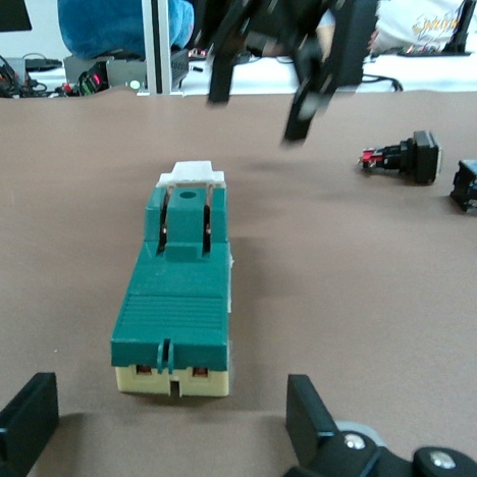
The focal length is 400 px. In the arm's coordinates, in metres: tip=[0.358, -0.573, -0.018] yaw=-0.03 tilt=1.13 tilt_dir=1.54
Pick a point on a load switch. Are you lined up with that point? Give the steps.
Load switch: at (177, 296)
Going straight down, the gripper lands at: (171, 398)
Error right in the picture ≈ 0.004 m
Error up in the picture ≈ 0.021 m
Picture right, in the arm's axes = (cos(yaw), sin(yaw)) = (cos(-0.03), sin(-0.03)) = (1.000, -0.030)
Picture up, in the arm's axes = (-sin(yaw), cos(yaw)) = (0.030, 1.000)
Move = error right × picture right + error up × picture up = 0.004 × (1.000, -0.030) + 0.021 × (0.030, 1.000) = (0.005, 0.021) m
Goal = tip + move = (0.358, -0.573) + (0.005, 0.021) = (0.363, -0.552) m
Distance to move = √(0.005² + 0.021²) = 0.022 m
Lined up (within 0.02 m)? 0.022 ≥ 0.02, so no
